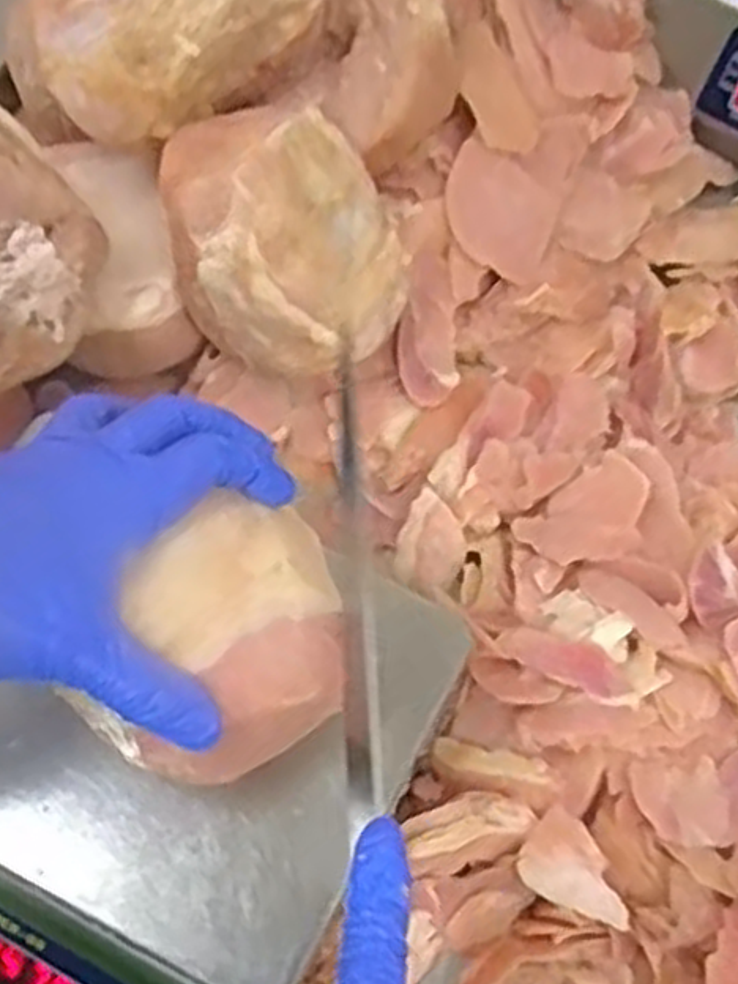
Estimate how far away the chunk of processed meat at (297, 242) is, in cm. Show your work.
Endpoints: (285, 102), (285, 382)
Physical size ≈ 14.0 cm
Apparent size = 382 - 102 = 280 px
Focal length ≈ 1100 px
Distance = focal length * physical size / apparent size = 1100 * 14.0 / 280 = 55.0 cm
